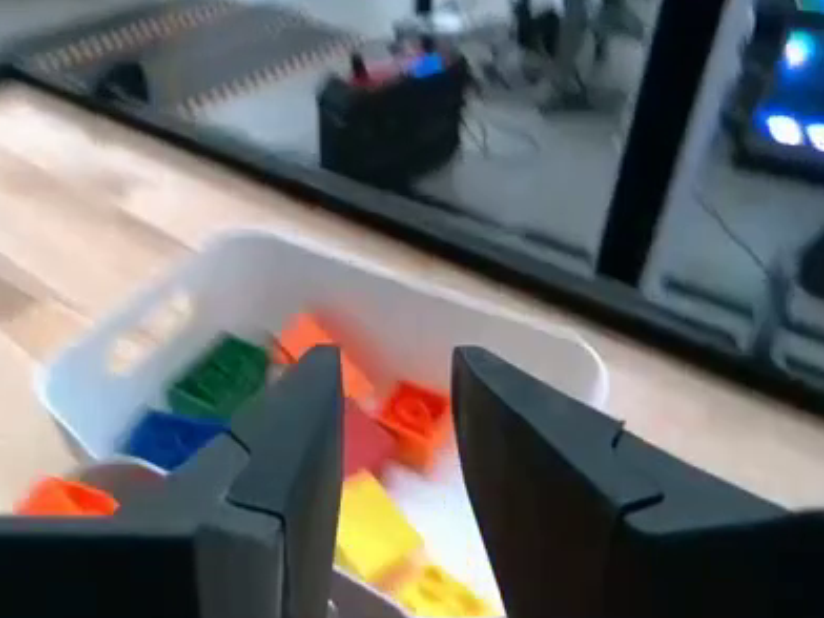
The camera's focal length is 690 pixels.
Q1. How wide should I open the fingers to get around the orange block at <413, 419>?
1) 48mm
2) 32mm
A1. 2) 32mm

